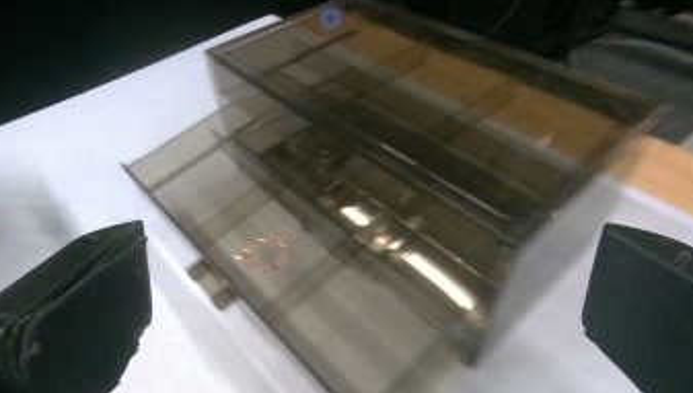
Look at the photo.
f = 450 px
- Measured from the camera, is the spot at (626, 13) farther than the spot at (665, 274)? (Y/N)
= Y
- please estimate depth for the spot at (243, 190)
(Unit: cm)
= 34.6
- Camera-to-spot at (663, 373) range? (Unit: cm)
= 7.3
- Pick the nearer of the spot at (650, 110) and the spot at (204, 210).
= spot at (650, 110)
